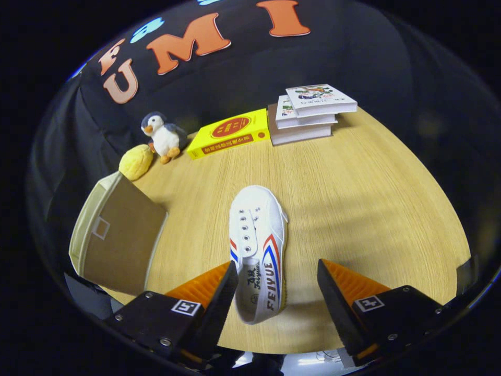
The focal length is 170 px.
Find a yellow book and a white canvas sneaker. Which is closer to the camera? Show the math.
Yellow book: pixel (229, 132), depth ≈ 46.5 cm
White canvas sneaker: pixel (258, 245), depth ≈ 19.8 cm
Depths: 19.8 < 46.5
Closer: white canvas sneaker
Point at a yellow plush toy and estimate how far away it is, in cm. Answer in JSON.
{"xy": [136, 161], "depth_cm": 48.9}
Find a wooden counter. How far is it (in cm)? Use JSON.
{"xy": [363, 188], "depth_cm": 27.6}
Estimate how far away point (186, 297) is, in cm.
7.7
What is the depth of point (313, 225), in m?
0.253
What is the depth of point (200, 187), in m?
0.386
